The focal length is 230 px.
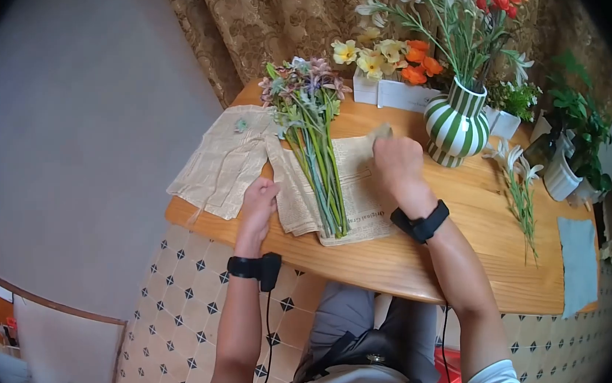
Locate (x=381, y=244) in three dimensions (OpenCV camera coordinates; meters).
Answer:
(0.143, 0.097, 0.402)

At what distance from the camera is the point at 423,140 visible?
0.51 m

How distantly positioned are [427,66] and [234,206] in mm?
564

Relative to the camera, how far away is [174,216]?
1.656 feet

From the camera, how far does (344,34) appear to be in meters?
0.78

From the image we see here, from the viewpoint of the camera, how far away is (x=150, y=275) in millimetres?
1320

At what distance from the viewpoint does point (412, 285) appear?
351 mm

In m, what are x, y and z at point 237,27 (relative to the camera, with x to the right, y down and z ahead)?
(-0.301, -0.757, 0.809)

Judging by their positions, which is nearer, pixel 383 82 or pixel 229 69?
pixel 383 82

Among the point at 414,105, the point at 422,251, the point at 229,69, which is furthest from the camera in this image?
the point at 229,69

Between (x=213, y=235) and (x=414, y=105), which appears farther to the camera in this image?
(x=414, y=105)

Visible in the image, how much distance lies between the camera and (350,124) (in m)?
0.63

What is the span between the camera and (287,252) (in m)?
0.43

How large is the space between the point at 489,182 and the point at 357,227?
354mm

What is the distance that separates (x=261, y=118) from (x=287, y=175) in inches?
10.92

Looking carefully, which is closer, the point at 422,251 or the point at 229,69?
the point at 422,251

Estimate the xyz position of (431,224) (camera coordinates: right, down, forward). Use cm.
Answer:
(16.8, 4.3, 26.8)

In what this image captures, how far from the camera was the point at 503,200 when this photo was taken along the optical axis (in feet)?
1.25

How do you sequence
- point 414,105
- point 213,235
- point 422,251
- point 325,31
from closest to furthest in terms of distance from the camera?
point 422,251, point 213,235, point 414,105, point 325,31

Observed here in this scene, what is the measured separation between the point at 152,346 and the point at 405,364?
160.5 centimetres

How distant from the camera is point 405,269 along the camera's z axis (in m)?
0.37

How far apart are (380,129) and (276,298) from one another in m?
0.97

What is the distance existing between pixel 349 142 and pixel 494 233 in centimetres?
39.8
